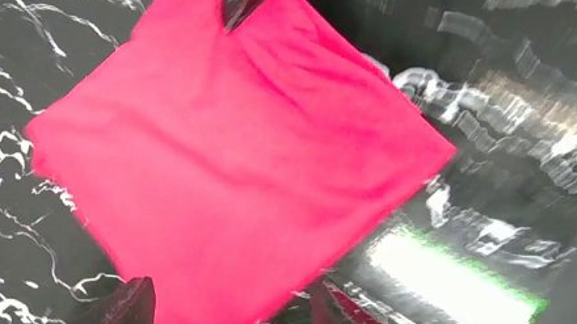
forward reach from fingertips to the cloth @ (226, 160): 16.4 cm
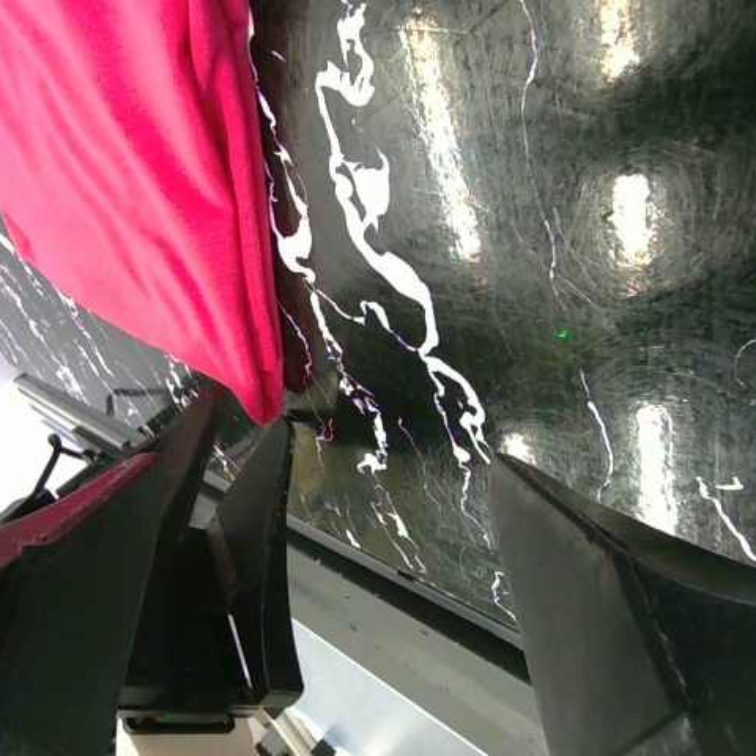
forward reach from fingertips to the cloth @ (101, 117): 10.9 cm
